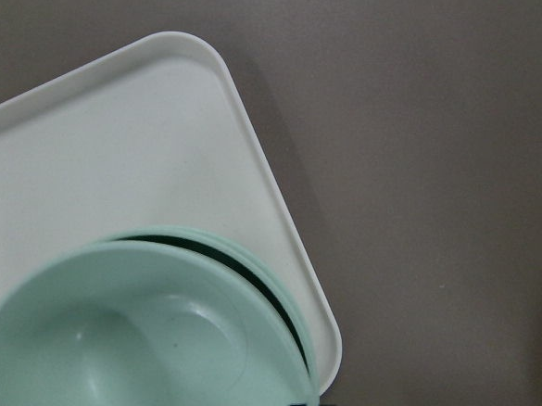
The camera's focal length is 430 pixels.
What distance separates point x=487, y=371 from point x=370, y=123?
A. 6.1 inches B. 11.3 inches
A. 6.1 inches

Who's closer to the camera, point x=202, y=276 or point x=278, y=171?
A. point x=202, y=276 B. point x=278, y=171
A. point x=202, y=276

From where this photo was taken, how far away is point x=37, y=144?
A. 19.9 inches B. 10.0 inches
B. 10.0 inches

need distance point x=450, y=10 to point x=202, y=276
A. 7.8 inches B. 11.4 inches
A. 7.8 inches

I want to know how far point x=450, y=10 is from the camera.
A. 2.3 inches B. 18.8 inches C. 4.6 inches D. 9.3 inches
D. 9.3 inches

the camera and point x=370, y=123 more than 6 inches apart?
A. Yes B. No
A. Yes

